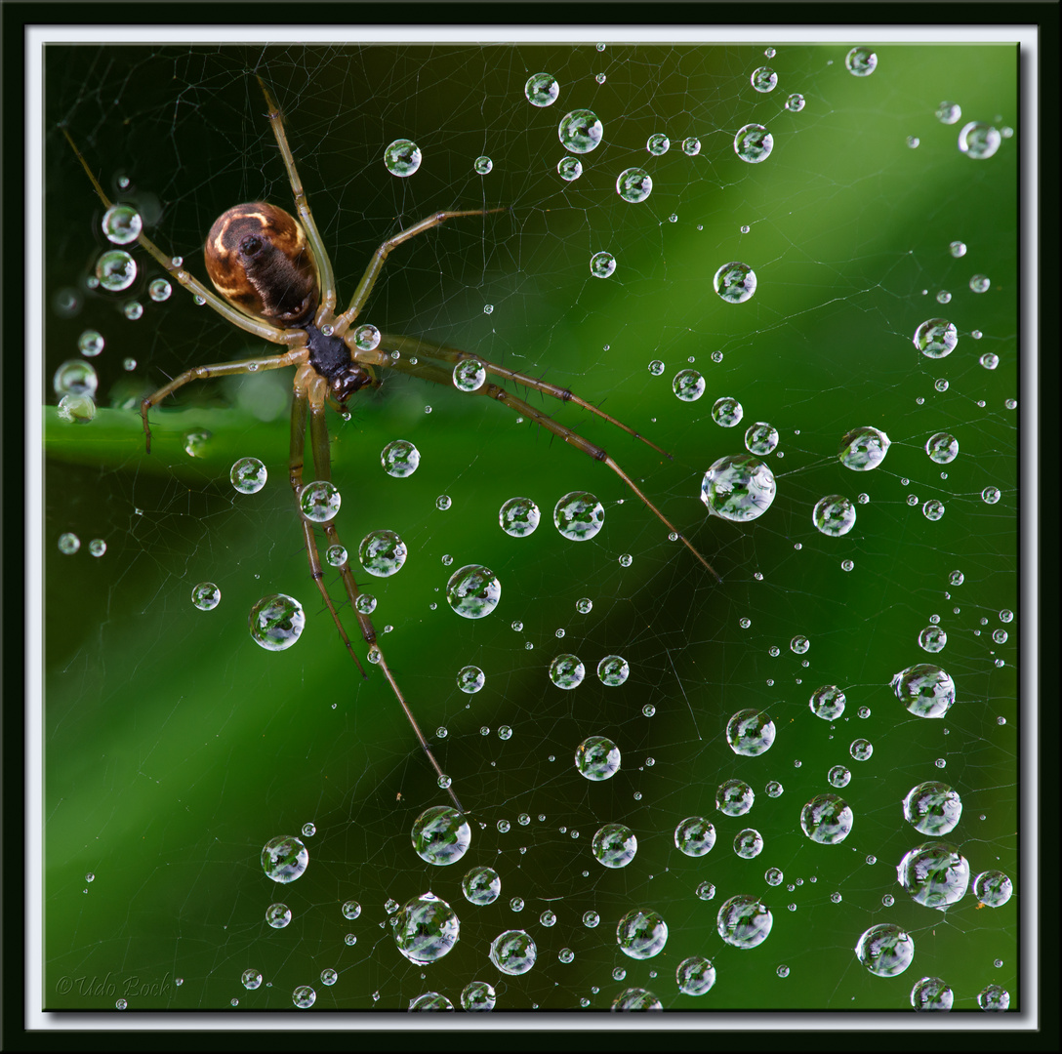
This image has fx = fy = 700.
**Report the depth value at the spot at x=482, y=684.**
Approx. 1.6 cm

**The spider located at x=334, y=352 — depth?**
Approx. 1.7 cm

**Taking 4 cm as the threshold, is the spot at x=798, y=534 beyond it from the camera?**
No

**What's the camera depth reading for the water droplet located at x=738, y=488?**
Approx. 1.4 cm

**Looking at this photo, what's the depth of the spot at x=461, y=355?**
Approx. 1.6 cm

